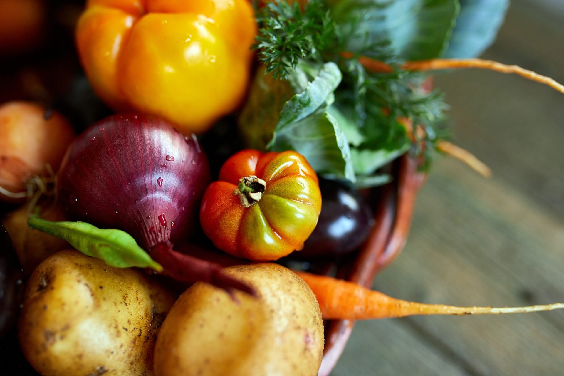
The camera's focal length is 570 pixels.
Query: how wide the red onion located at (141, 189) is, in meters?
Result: 0.068 metres
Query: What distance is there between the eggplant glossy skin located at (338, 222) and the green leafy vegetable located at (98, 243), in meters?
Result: 0.141 metres
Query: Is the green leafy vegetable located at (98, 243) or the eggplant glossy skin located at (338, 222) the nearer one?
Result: the green leafy vegetable
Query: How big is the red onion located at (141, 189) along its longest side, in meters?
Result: 0.118 metres
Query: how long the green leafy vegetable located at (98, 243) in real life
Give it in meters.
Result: 0.066 metres
